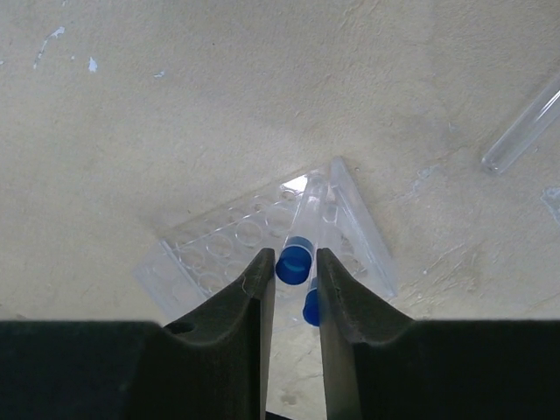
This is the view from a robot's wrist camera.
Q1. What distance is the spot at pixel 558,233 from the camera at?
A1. 20.7 cm

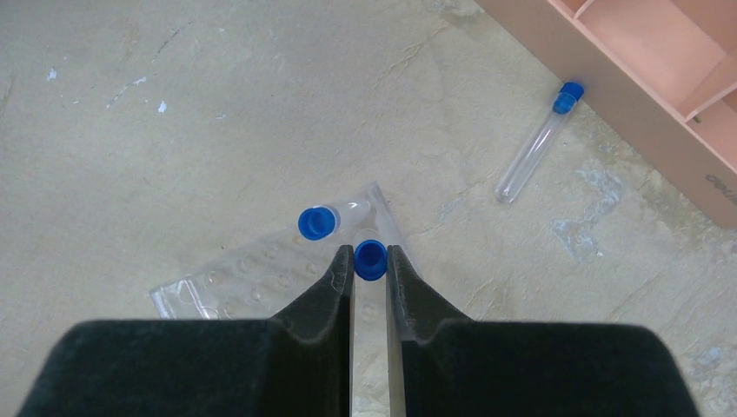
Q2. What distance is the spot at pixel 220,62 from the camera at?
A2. 23.4 cm

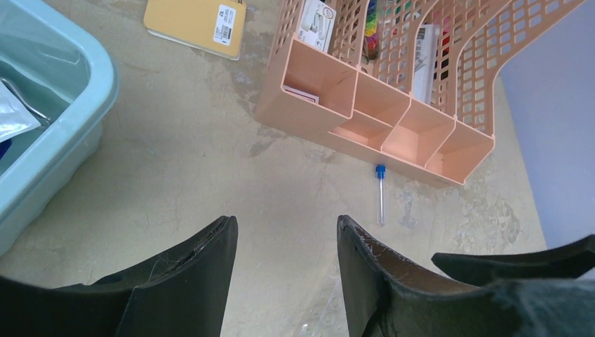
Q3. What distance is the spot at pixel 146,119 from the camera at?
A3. 31.2 cm

